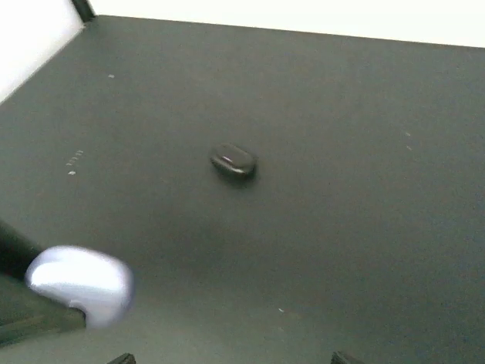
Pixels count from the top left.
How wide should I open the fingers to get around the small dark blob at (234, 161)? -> approx. 39 millimetres
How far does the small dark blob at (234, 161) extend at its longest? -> approx. 65 millimetres
